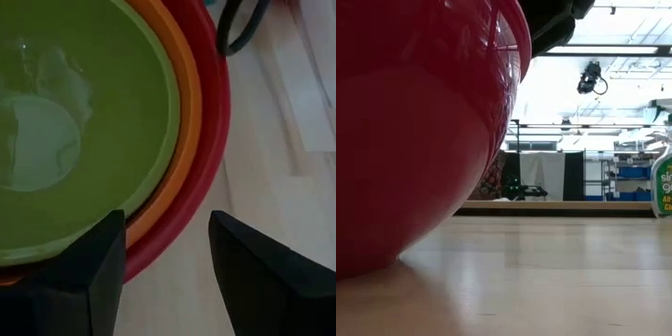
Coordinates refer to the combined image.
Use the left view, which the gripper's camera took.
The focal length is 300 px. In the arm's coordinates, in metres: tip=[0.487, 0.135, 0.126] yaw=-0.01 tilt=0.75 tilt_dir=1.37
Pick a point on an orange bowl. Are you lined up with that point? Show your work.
Orange bowl: pixel (185, 103)
Where the gripper would land if it went straight down: (151, 233)
Offset right in the picture ≈ 0.020 m
Offset up in the picture ≈ 0.072 m
Picture right, in the arm's axes = (cos(yaw), sin(yaw)) = (cos(-0.01), sin(-0.01)) = (1.000, -0.010)
Picture up, in the arm's axes = (-sin(yaw), cos(yaw)) = (0.010, 1.000)
Move = offset right × picture right + offset up × picture up = 0.020 × (1.000, -0.010) + 0.072 × (0.010, 1.000) = (0.021, 0.072) m
Goal = tip + move = (0.487, 0.135) + (0.021, 0.072) = (0.508, 0.207) m
Distance to move = √(0.021² + 0.072²) = 0.075 m
Lined up (within 0.02 m)? 0.075 ≥ 0.02, so no
